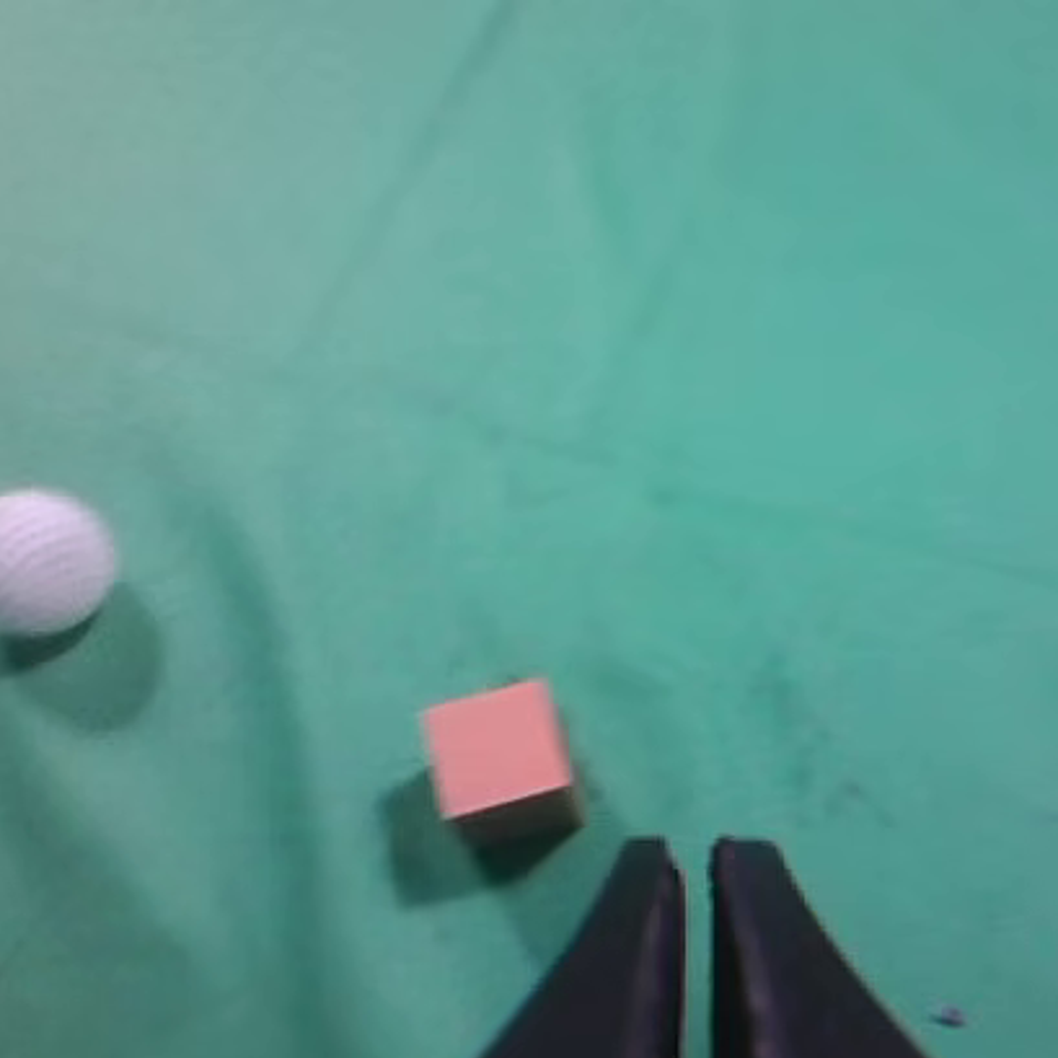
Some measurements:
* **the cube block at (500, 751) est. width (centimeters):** 3
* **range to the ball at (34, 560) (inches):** 13
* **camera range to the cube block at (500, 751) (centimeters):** 31
